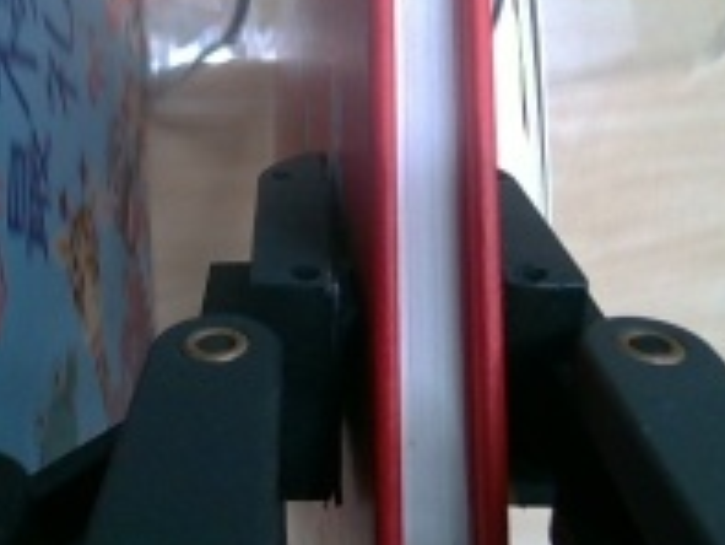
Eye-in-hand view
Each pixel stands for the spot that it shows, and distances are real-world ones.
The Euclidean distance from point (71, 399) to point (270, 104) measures 182 mm.
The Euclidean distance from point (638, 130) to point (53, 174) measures 340 mm.
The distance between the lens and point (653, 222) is 439 mm.
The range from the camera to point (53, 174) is 175 mm.
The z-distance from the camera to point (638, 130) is 432 mm.
